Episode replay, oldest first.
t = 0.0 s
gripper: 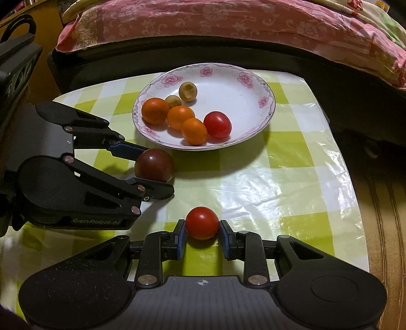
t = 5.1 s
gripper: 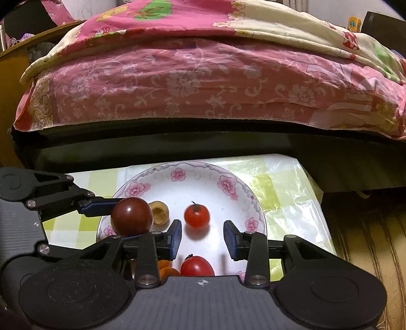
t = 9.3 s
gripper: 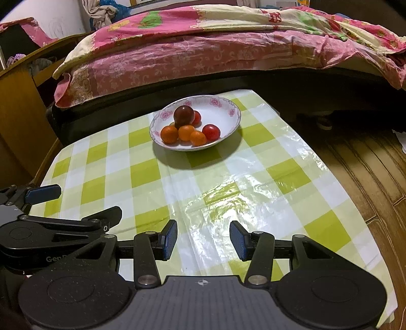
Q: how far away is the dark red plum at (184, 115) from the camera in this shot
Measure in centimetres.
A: 33.7
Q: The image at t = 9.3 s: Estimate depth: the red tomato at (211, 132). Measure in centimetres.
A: 32.8
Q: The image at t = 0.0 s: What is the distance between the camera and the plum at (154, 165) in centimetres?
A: 17.1
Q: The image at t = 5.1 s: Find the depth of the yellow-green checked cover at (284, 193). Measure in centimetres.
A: 23.3
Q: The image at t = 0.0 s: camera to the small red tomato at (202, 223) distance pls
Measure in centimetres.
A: 13.8
